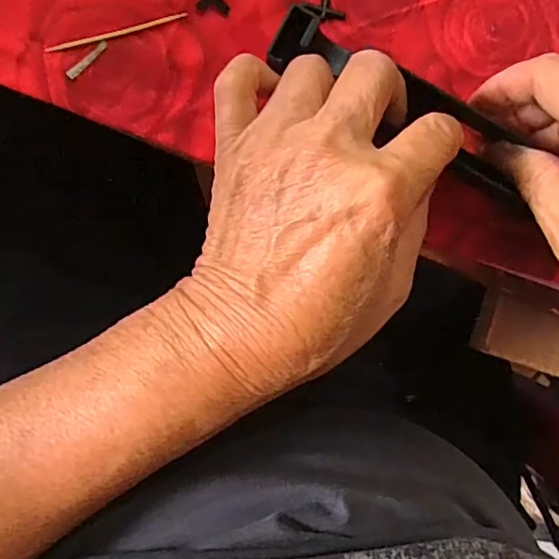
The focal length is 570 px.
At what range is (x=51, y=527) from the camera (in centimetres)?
19.5

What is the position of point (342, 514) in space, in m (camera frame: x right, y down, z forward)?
(0.024, 0.089, 0.218)

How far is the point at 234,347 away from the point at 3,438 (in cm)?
8.4

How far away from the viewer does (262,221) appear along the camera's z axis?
0.208 metres

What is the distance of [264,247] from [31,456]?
0.107 metres

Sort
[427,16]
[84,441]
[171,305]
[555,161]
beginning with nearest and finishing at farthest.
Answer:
[84,441], [171,305], [555,161], [427,16]

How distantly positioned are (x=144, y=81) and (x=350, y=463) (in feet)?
0.621

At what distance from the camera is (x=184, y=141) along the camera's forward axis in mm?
258

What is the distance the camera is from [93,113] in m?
0.251

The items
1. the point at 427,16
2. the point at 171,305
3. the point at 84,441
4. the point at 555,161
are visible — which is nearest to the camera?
the point at 84,441

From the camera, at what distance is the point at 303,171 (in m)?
0.203

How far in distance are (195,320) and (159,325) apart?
0.044 ft

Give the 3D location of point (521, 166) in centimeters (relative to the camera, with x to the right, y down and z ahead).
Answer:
(10.4, -4.9, 24.7)

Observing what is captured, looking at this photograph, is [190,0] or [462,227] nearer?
[190,0]

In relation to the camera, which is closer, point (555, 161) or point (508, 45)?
point (555, 161)

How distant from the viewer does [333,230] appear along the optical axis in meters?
0.200

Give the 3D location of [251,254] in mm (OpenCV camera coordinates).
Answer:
(-10, -9, 209)

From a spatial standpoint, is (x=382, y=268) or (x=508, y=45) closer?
(x=382, y=268)

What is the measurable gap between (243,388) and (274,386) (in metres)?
0.012

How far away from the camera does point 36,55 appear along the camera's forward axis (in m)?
0.245

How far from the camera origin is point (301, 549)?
0.685 feet

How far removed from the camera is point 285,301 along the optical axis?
7.99 inches

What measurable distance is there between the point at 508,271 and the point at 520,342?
0.049m
